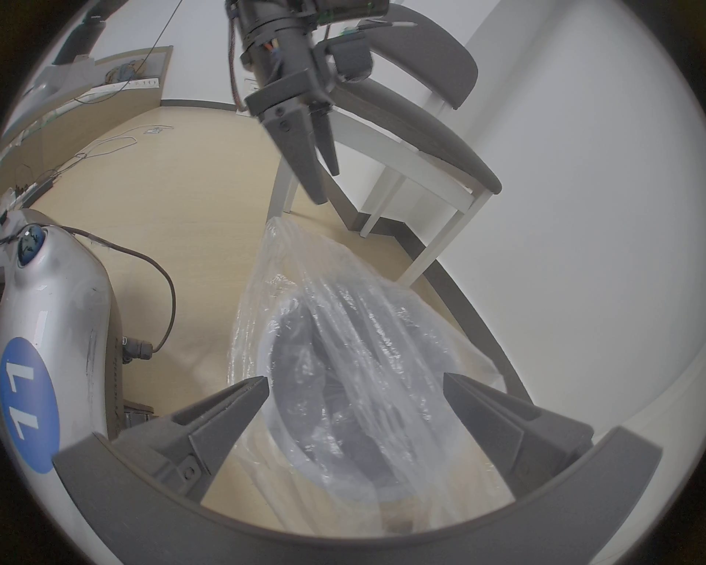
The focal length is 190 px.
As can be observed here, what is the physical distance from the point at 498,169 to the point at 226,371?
3.214 ft

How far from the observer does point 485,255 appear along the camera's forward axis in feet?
2.016

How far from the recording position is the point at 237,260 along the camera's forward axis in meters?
0.439

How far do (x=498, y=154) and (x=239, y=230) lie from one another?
0.934 metres

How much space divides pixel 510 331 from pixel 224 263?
3.026 ft

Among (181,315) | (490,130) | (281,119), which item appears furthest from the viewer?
(490,130)

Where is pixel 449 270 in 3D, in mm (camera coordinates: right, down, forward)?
(400, -52, 737)

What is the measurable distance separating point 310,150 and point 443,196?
27.8 cm

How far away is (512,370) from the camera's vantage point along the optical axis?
21.06 inches

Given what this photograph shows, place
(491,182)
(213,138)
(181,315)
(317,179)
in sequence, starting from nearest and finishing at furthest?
(317,179) < (491,182) < (181,315) < (213,138)

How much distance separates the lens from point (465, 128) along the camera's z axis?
0.555m

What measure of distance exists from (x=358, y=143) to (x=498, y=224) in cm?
61.3

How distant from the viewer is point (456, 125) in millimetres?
535

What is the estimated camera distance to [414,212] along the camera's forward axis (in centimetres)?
83.6

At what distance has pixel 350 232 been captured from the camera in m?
0.768

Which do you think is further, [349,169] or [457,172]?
[349,169]

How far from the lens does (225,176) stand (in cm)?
65.3

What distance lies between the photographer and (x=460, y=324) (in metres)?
0.707

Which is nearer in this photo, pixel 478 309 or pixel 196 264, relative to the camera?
pixel 196 264

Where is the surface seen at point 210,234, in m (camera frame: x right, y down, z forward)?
(-0.400, -0.138, 0.446)

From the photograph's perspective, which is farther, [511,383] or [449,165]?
[511,383]

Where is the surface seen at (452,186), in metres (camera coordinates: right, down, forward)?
(0.175, -0.169, 0.288)

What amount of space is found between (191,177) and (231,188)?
194 millimetres
